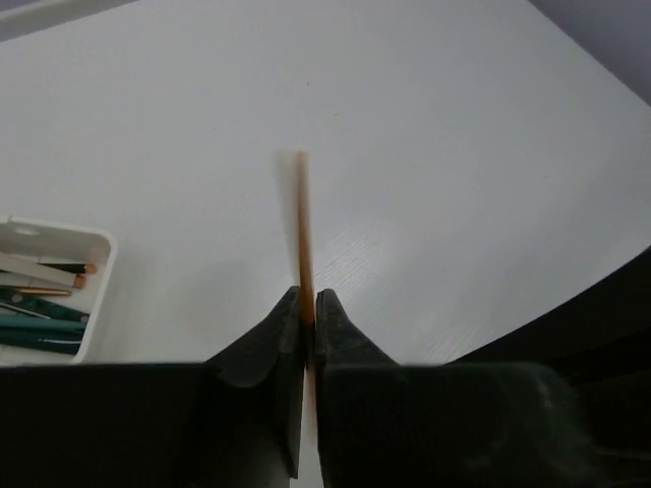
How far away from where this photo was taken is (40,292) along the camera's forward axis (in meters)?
0.292

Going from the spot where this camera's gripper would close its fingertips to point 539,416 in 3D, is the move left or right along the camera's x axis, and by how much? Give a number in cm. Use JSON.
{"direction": "right", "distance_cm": 2.2}

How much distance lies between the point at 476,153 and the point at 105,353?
436 mm

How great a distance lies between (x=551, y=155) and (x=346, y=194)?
29.6 cm

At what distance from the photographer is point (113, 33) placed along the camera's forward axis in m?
0.417

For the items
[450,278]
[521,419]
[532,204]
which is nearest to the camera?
[521,419]

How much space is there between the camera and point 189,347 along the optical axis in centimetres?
31.4

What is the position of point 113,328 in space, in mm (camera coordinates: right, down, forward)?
(-167, 61, 306)

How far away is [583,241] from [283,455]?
49.5cm

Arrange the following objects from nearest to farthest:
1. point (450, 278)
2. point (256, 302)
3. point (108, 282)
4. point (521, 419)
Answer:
1. point (521, 419)
2. point (108, 282)
3. point (256, 302)
4. point (450, 278)

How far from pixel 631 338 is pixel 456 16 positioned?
0.607 m

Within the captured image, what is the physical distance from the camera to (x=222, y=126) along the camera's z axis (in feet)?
1.324

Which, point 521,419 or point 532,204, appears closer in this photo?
point 521,419

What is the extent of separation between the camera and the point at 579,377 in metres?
0.112

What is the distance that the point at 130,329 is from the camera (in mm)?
308

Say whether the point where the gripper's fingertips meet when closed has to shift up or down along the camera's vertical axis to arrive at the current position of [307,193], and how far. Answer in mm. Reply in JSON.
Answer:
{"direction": "up", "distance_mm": 72}

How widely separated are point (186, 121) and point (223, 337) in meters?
0.219

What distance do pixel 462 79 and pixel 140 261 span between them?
1.486ft

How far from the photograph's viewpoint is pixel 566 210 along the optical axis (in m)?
0.475

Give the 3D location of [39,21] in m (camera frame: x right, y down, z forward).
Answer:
(-0.303, -0.239, 0.413)

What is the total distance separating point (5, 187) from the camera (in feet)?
1.075

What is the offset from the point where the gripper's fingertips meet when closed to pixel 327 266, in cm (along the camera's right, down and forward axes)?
(0.4, 0.0, 22.1)

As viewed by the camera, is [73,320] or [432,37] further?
[432,37]

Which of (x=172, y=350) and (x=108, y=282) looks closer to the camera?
(x=108, y=282)

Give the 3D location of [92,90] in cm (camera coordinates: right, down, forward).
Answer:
(-23.0, -15.5, 38.3)

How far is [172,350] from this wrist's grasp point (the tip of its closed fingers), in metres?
0.208

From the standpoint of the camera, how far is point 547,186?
48.4cm
